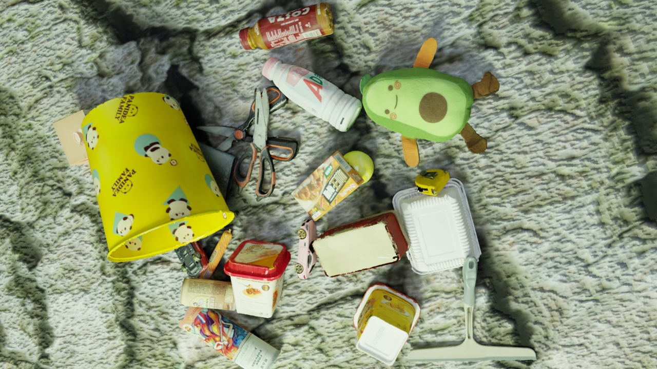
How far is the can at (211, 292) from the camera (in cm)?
98.5
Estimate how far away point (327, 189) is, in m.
0.880
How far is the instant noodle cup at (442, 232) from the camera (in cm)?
88.4
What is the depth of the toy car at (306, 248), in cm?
94.3
